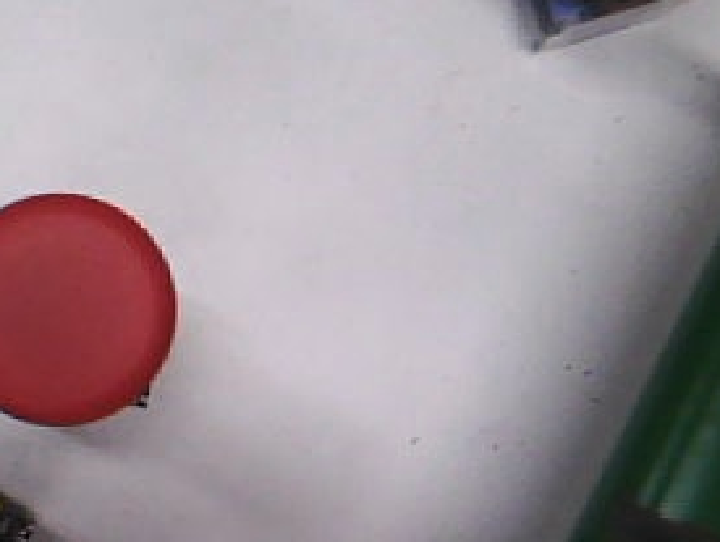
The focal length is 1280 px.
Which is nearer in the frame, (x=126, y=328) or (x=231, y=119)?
(x=126, y=328)

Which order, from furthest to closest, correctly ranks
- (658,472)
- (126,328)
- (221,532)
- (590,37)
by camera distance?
(590,37) > (221,532) > (658,472) > (126,328)

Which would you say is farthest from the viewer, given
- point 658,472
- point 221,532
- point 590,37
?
point 590,37

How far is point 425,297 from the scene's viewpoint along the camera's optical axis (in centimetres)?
29.7

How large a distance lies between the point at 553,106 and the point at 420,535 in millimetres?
105

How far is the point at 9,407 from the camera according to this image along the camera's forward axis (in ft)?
0.671

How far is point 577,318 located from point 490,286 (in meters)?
0.022

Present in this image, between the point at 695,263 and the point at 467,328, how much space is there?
2.24 inches

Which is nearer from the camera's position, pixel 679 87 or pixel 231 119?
pixel 231 119

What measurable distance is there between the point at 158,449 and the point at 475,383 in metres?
0.074

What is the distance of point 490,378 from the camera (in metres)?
0.297

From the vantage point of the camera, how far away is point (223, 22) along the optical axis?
295 mm

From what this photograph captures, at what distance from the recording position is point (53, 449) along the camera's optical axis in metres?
0.278

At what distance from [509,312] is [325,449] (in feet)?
0.174

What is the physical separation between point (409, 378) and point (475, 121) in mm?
62

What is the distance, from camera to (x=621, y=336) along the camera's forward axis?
0.998 ft

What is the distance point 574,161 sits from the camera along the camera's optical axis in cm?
30.7

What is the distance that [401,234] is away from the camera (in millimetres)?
297

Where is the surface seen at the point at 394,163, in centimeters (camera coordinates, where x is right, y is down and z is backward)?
(0.8, -2.5, -29.9)

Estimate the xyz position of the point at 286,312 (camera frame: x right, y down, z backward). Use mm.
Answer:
(-17, 10, -290)

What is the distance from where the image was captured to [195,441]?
0.283 metres

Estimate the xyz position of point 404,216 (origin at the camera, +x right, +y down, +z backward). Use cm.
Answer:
(1.0, -1.3, -29.8)

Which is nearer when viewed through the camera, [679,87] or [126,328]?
[126,328]
